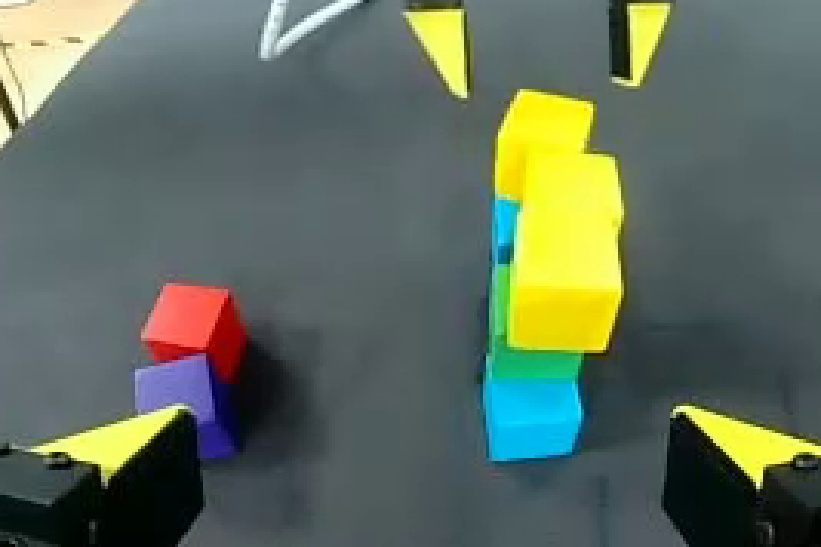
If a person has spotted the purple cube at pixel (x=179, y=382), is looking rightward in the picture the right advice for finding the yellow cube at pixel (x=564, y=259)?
yes

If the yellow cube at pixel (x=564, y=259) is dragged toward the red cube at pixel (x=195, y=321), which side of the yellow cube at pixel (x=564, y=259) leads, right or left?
left

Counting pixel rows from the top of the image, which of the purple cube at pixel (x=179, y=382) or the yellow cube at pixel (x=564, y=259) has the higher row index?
the purple cube

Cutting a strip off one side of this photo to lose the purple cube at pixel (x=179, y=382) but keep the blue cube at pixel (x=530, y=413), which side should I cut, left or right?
left

